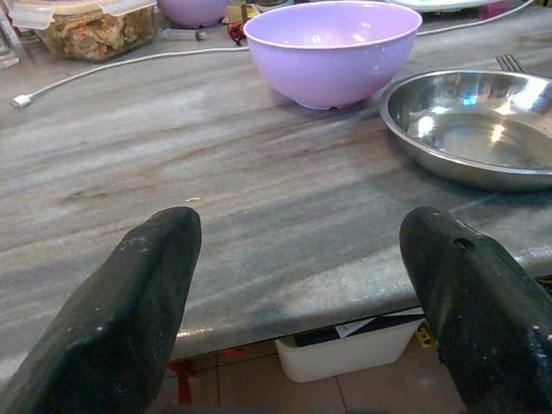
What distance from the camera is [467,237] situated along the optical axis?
75 millimetres

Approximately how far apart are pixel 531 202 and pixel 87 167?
0.292m

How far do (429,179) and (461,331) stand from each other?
15.9cm

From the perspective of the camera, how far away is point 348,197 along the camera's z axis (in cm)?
20.9

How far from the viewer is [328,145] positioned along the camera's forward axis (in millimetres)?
254

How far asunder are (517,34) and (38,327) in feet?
1.750

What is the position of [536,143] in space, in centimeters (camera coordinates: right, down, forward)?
(17.0, -4.2, 22.7)

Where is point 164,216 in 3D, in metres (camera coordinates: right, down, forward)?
(-0.029, 0.002, 0.090)

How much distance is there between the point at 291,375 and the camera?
2.690 ft

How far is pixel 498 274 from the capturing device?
0.064m

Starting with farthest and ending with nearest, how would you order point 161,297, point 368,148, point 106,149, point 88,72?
1. point 88,72
2. point 106,149
3. point 368,148
4. point 161,297

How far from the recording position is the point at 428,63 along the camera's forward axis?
0.360 meters

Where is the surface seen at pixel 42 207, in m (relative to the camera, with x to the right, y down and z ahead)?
(-0.153, 0.000, 0.229)

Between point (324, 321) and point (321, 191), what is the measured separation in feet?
0.279

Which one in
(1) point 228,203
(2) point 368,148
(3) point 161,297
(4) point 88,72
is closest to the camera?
(3) point 161,297

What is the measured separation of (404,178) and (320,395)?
0.752 meters

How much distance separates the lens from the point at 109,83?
0.394 metres

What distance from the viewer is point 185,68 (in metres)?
0.409

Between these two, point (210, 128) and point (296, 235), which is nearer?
point (296, 235)

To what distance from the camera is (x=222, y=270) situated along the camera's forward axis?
0.176 metres

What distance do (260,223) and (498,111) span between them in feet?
0.628

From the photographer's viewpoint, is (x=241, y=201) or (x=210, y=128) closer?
(x=241, y=201)

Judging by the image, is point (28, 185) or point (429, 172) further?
point (28, 185)
